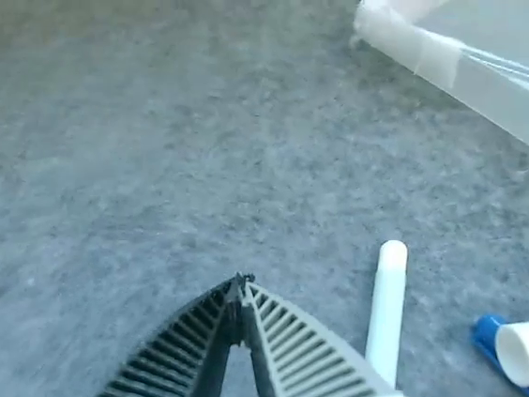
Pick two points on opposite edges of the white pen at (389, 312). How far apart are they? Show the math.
Actual span ≈ 1.2 cm
Edge pixels: (371, 311), (401, 314)
Span in the image = √((401 − 371)² + (314 − 311)²) = 30 px
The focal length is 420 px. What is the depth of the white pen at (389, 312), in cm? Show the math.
Depth = focal length × actual span / span in the image = 420 × 1.2 / 30 = 16.8 cm
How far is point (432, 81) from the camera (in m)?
0.231
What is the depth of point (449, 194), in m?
0.197
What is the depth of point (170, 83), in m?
0.287
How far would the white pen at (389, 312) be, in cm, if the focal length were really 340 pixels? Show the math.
Depth = focal length × actual span / span in the image = 340 × 1.2 / 30 = 13.6 cm
